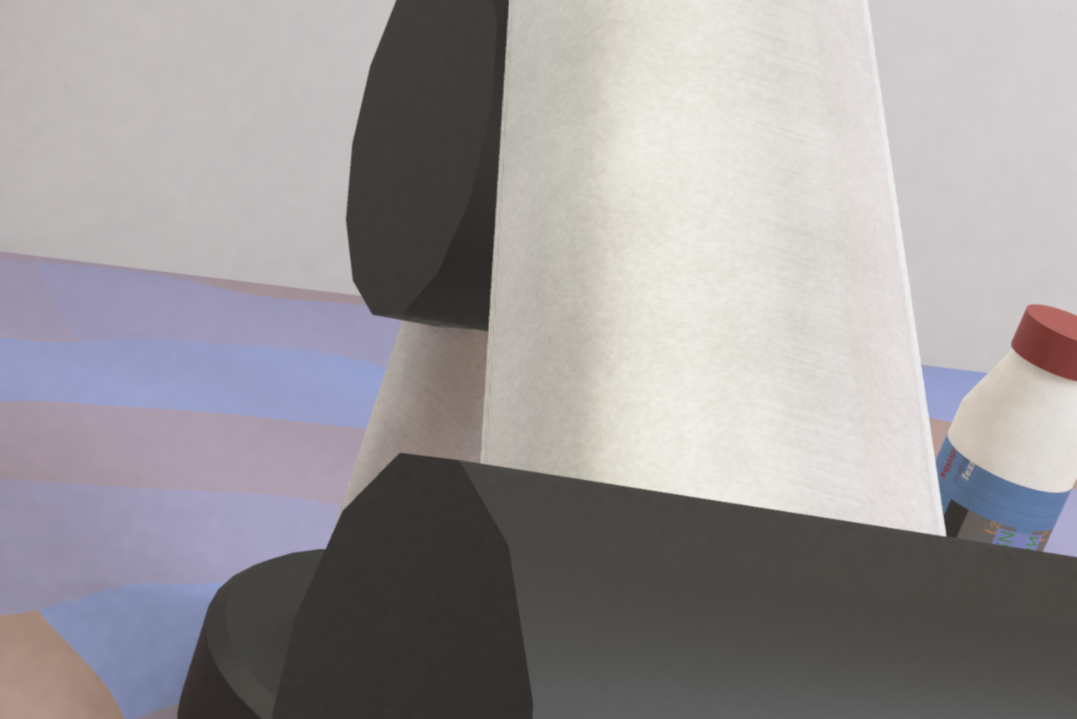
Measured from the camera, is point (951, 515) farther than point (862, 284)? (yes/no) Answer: Yes
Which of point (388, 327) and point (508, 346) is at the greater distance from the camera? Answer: Point (388, 327)
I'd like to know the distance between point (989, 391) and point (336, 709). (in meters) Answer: 0.470 meters
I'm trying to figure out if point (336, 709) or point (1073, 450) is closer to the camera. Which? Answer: Point (336, 709)
